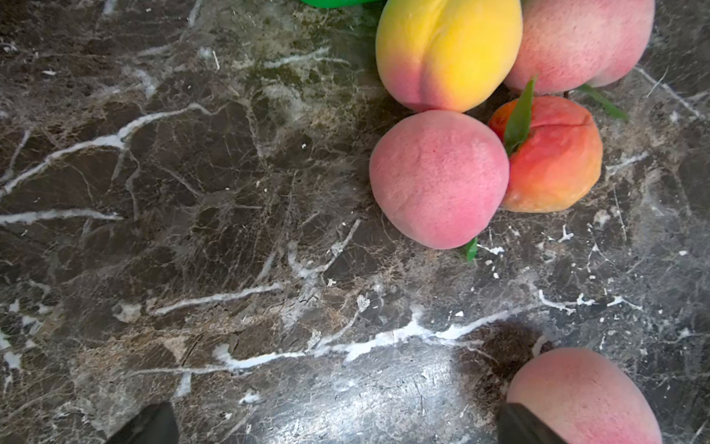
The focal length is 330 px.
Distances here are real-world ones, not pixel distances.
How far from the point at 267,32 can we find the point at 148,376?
0.228m

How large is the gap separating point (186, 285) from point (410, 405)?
0.169 metres

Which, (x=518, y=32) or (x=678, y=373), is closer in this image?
(x=518, y=32)

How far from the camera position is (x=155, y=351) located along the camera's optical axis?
201 mm

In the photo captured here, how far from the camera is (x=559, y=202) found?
8.29 inches

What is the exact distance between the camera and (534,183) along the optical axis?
0.203 m

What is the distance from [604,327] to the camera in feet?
0.878

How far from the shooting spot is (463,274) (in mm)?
248

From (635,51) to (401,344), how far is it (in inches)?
8.67

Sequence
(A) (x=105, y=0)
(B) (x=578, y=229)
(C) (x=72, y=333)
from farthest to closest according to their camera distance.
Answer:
1. (B) (x=578, y=229)
2. (A) (x=105, y=0)
3. (C) (x=72, y=333)

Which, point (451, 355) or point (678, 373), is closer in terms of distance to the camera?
point (451, 355)

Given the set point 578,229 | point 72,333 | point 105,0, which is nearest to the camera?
point 72,333

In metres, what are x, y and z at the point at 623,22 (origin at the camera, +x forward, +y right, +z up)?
(0.201, 0.150, 0.105)

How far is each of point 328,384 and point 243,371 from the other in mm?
57

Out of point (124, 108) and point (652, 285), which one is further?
point (652, 285)

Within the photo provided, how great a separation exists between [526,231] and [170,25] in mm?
288

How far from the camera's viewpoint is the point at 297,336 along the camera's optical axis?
22.0 centimetres

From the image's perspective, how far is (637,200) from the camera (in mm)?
284

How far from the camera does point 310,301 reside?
224 mm

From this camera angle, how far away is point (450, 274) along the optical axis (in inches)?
9.68

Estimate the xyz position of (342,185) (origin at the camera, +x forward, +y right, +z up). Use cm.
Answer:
(23.5, -1.0, 2.4)

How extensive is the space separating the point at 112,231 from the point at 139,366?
8.2 centimetres

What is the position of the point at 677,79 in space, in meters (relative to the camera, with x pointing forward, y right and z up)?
(0.302, 0.270, 0.112)
